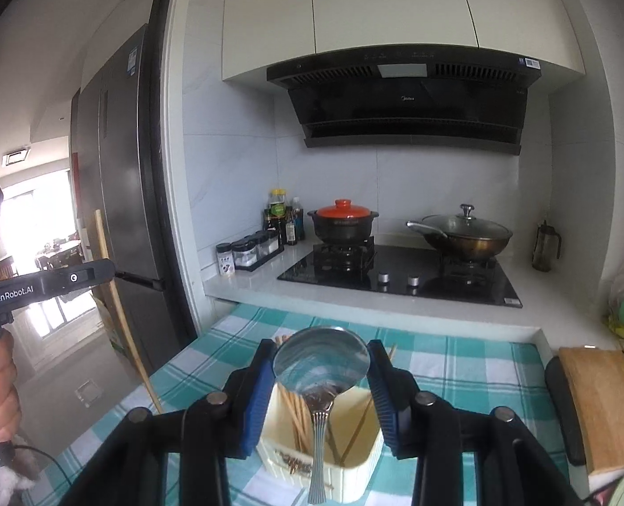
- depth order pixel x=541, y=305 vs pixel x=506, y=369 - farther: pixel x=541, y=305
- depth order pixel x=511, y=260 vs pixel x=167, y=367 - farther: pixel x=511, y=260
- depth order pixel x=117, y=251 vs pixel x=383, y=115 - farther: pixel x=117, y=251
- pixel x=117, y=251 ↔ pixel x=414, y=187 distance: 1366 mm
